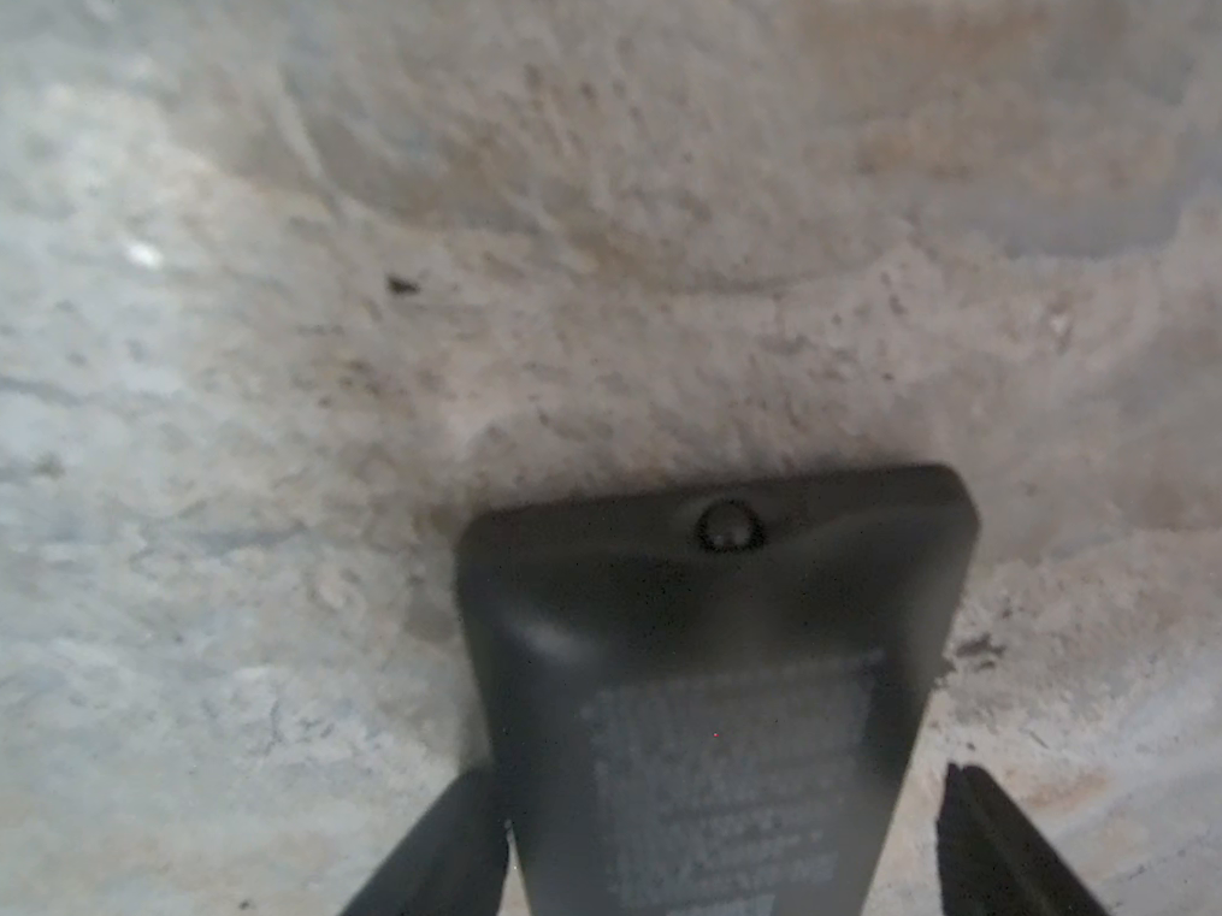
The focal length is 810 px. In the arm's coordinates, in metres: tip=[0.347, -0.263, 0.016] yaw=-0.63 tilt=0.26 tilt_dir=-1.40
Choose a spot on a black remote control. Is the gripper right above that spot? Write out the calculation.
Black remote control: at (721, 644)
Where the gripper would land: (715, 817)
Error right in the image ≈ 0.000 m
Error up in the image ≈ 0.036 m
Image right, in the arm's axes = (cos(yaw), sin(yaw)) = (cos(-0.63), sin(-0.63)) = (0.808, -0.589)
Image up, in the arm's axes = (-sin(yaw), cos(yaw)) = (0.589, 0.808)
Move = error right · image right + error up · image up = 0.000 · (0.808, -0.589) + 0.036 · (0.589, 0.808) = (0.021, 0.029) m
Target = tip + move = (0.347, -0.263) + (0.021, 0.029) = (0.368, -0.234) m
Distance to move = √(0.021² + 0.029²) = 0.036 m
Lined up (within 0.02 m)? 0.036 ≥ 0.02, so no
